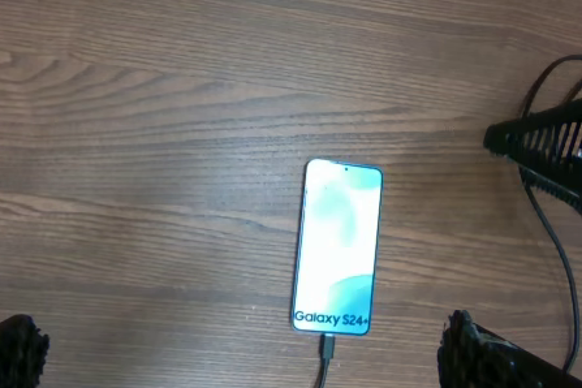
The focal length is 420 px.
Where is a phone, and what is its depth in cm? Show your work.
Position in the image: (343, 184)
Opposite edges: (329, 333), (345, 163)
Size in the image = sqrt((345 - 329)^2 + (333 - 163)^2) = 171 px
Physical size ≈ 15.9 cm
Distance = focal length * physical size / size in the image = 420 * 15.9 / 171 = 39.1 cm
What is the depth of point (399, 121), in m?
0.42
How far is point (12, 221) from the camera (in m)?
0.36
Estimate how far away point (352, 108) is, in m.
0.42
